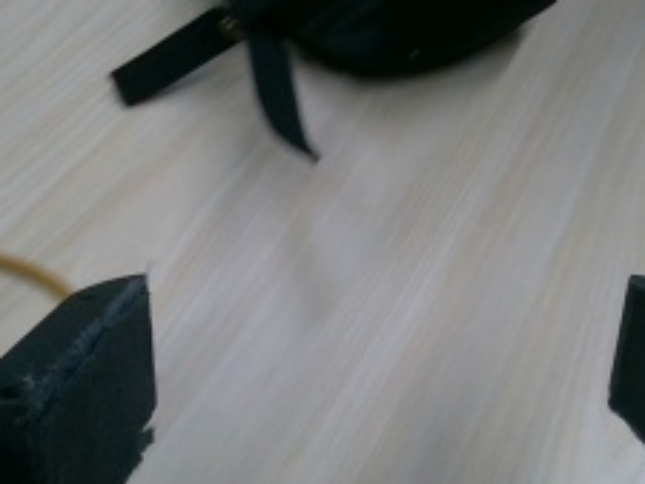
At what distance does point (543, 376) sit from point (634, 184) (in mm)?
91

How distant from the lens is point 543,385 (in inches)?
7.51

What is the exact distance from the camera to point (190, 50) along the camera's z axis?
273mm

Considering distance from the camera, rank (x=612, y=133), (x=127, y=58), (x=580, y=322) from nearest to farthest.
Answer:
(x=580, y=322), (x=612, y=133), (x=127, y=58)

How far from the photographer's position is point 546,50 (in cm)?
28.2

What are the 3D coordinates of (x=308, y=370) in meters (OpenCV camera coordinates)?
(-0.004, 0.041, 0.198)

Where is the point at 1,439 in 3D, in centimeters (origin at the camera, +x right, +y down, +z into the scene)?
(-3.3, 2.1, 6.4)

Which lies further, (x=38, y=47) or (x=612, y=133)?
(x=38, y=47)

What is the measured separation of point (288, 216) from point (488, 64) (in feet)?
0.391

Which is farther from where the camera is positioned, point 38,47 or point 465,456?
point 38,47

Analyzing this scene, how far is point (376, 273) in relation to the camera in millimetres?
218

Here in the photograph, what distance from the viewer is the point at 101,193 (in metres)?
0.246

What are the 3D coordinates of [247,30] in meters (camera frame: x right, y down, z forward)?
(-0.030, -0.085, 0.256)

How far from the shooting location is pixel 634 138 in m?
0.249

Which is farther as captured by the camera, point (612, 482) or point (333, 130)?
point (333, 130)

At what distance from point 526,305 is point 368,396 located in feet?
0.205

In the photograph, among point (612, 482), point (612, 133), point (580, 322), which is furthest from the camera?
point (612, 133)

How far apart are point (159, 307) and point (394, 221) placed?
0.090 metres

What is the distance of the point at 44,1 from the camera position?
0.323 meters

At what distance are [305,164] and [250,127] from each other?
0.104 feet

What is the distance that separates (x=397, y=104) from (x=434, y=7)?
0.041 meters

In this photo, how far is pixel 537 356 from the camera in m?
0.196

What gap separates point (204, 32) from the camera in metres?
0.272
